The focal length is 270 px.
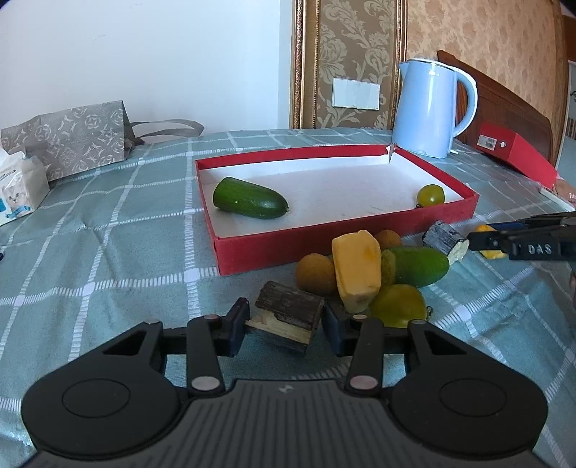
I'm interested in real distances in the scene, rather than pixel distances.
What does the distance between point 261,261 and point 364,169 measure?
0.870ft

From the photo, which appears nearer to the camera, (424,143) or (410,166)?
(410,166)

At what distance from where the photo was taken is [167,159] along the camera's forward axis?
1.402ft

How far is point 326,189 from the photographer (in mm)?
324

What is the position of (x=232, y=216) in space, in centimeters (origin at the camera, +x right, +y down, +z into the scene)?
(-5.2, -2.3, 26.1)

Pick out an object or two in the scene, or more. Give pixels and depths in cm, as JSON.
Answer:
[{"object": "grey-skinned chunk", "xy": [445, 240], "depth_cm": 19.8}, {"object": "cucumber", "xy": [250, 199], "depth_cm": 24.5}, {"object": "dark bark-skinned chunk", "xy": [288, 317], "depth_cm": 12.7}, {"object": "green tomato", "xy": [430, 195], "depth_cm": 27.4}]

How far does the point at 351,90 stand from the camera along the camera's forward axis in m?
0.711

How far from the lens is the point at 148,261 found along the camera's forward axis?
0.205m

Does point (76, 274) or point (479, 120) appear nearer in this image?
point (76, 274)

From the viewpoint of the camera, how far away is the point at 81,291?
0.553 ft

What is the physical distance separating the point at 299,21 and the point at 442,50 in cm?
67.9

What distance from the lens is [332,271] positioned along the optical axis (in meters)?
0.172

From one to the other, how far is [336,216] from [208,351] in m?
0.219

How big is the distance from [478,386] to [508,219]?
0.391m

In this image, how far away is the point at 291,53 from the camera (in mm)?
602

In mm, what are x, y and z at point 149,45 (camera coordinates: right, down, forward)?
(-372, -534, 525)

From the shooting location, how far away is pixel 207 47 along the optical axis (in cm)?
59.1

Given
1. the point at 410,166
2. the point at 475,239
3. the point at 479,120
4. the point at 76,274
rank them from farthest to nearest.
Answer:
1. the point at 479,120
2. the point at 410,166
3. the point at 475,239
4. the point at 76,274
